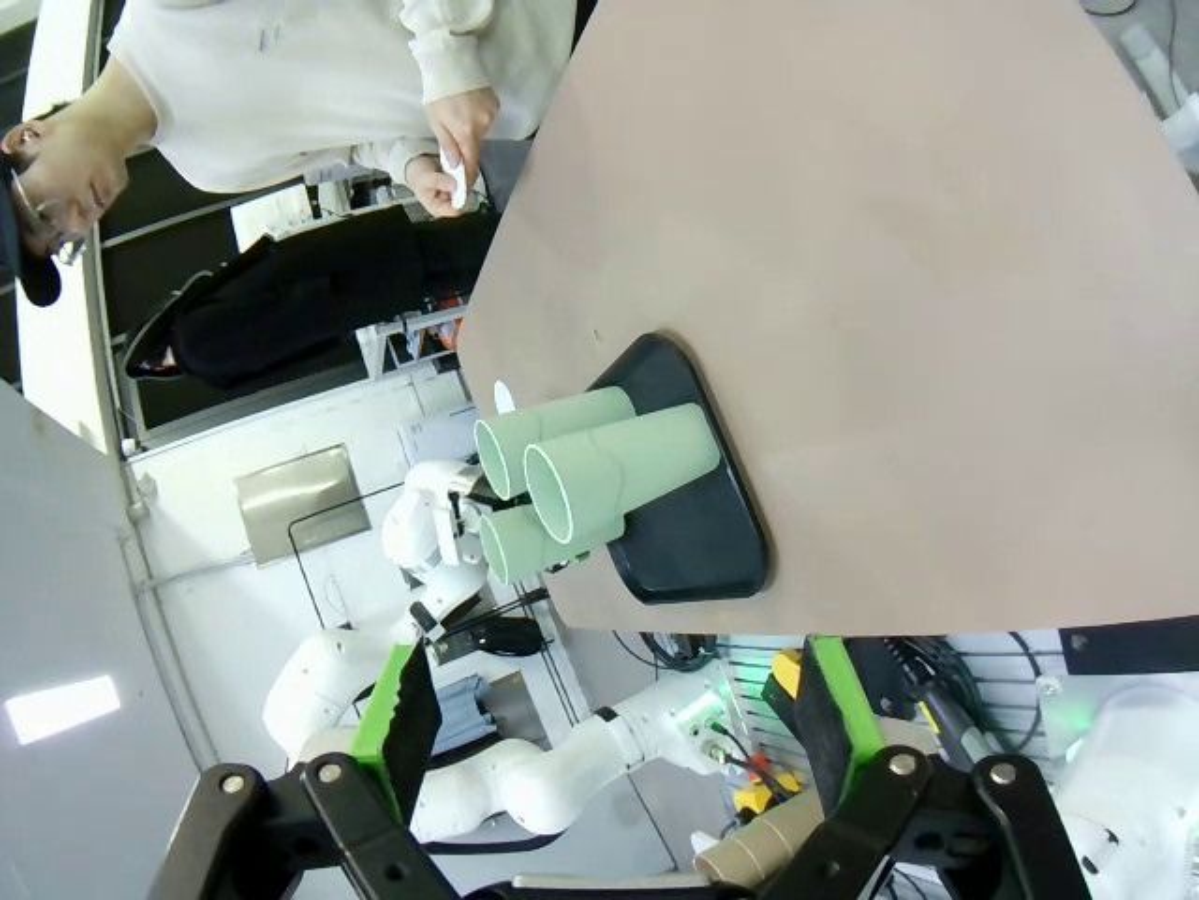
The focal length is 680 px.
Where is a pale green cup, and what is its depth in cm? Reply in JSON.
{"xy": [592, 477], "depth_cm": 53.3}
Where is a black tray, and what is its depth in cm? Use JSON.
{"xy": [694, 544], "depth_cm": 69.7}
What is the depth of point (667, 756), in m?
1.055
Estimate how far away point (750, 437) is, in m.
0.559
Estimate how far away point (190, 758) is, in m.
3.175
